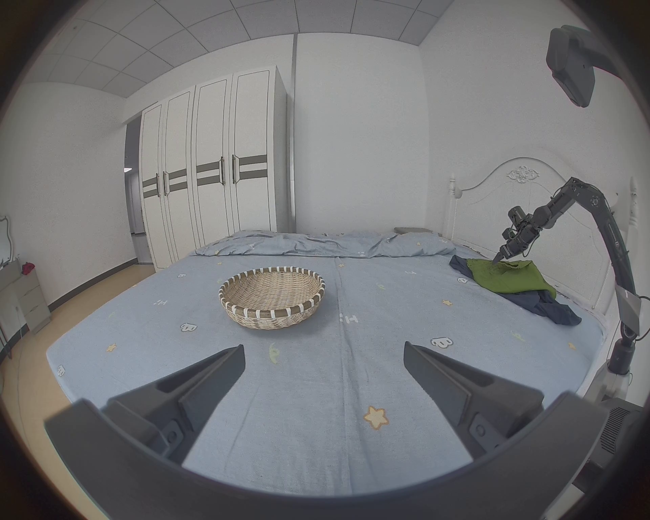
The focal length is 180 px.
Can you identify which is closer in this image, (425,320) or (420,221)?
(425,320)

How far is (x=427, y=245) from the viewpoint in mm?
954

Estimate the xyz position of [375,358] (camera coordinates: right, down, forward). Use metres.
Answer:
(0.099, 0.192, 0.309)

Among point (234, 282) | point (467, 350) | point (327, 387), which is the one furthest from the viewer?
point (234, 282)

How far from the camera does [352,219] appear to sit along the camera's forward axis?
191.3cm

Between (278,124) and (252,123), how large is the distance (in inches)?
10.06

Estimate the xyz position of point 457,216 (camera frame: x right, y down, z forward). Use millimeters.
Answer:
(1121, -368, 1243)

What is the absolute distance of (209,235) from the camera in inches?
56.56

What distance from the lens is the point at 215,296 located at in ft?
1.70

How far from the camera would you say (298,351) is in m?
0.33

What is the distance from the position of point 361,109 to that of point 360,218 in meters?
1.22

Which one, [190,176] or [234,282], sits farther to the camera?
[190,176]

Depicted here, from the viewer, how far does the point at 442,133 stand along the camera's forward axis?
4.291 feet

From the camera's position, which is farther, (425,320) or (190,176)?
(190,176)

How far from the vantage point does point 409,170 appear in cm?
173.2

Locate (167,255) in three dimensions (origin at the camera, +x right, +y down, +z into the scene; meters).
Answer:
(-1.691, -0.054, 1.490)

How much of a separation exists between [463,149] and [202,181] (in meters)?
2.26

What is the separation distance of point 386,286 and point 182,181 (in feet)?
6.08

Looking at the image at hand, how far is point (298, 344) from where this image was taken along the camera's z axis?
34.6cm

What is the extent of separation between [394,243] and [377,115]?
1.59m

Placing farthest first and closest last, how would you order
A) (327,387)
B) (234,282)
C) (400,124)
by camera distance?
(400,124) > (234,282) > (327,387)

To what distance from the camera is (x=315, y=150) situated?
5.497 ft

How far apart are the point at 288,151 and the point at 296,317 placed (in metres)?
1.83
